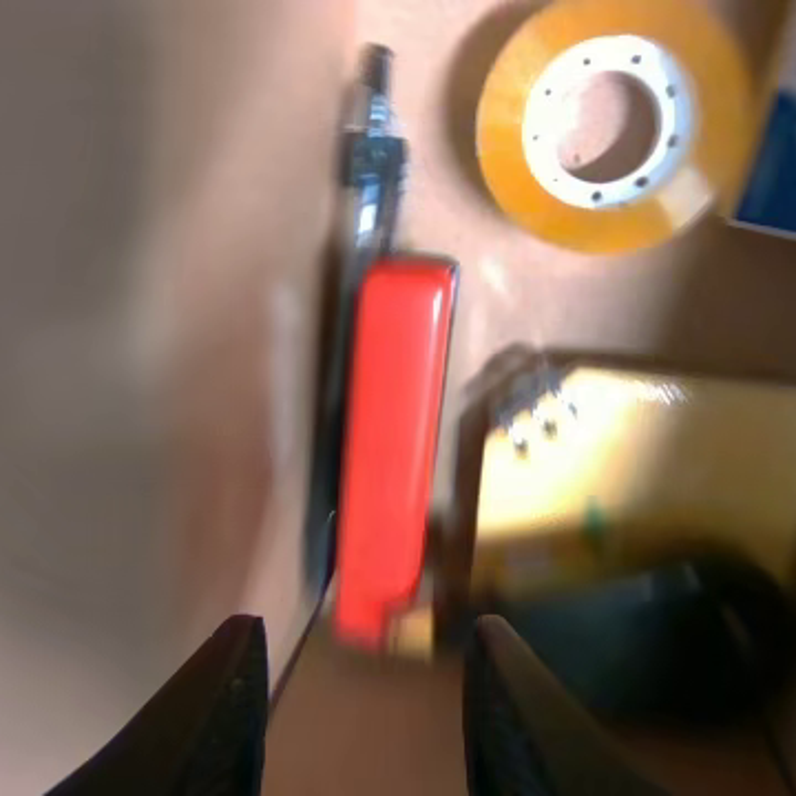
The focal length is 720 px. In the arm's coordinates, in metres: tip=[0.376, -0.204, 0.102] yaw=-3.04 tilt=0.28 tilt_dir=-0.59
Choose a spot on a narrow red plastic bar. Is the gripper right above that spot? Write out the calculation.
Narrow red plastic bar: at (394, 443)
Spot straight below the gripper: (426, 455)
Gap right in the image ~ -0.008 m
Gap up in the image ~ 0.003 m
Image right, in the arm's axes = (cos(yaw), sin(yaw)) = (cos(-3.04), sin(-3.04)) = (-0.995, -0.101)
Image up, in the arm's axes = (-sin(yaw), cos(yaw)) = (0.101, -0.995)
Move = gap right * image right + gap up * image up = -0.008 * (-0.995, -0.101) + 0.003 * (0.101, -0.995) = (0.008, -0.002) m
New position = tip + move = (0.376, -0.204) + (0.008, -0.002) = (0.384, -0.206) m
Distance to move = sqrt(0.008**2 + (-0.002)**2) = 0.008 m
Lined up (within 0.02 m)? 0.008 < 0.02, so yes
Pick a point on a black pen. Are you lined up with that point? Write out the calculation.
Black pen: at (365, 153)
Spot straight below the gripper: (426, 455)
Gap right in the image ~ -0.021 m
Gap up in the image ~ 0.068 m
Image right, in the arm's axes = (cos(yaw), sin(yaw)) = (cos(-3.04), sin(-3.04)) = (-0.995, -0.101)
Image up, in the arm's axes = (-sin(yaw), cos(yaw)) = (0.101, -0.995)
Move = gap right * image right + gap up * image up = -0.021 * (-0.995, -0.101) + 0.068 * (0.101, -0.995) = (0.028, -0.066) m
New position = tip + move = (0.376, -0.204) + (0.028, -0.066) = (0.404, -0.270) m
Distance to move = sqrt(0.028**2 + (-0.066)**2) = 0.072 m
Lined up (within 0.02 m)? 0.072 >= 0.02, so no
